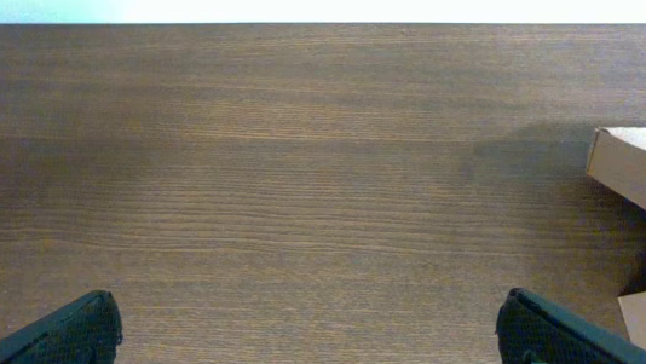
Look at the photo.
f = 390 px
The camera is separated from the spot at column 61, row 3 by 41 centimeters.
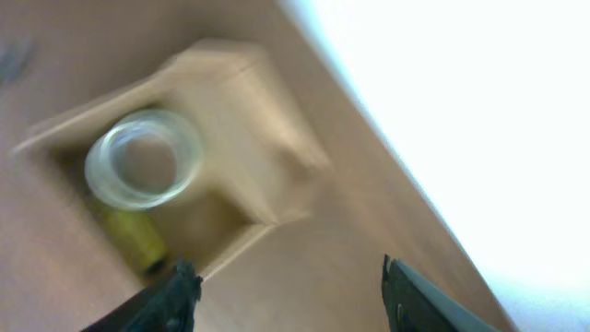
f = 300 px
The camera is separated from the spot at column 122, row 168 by 37 centimeters.
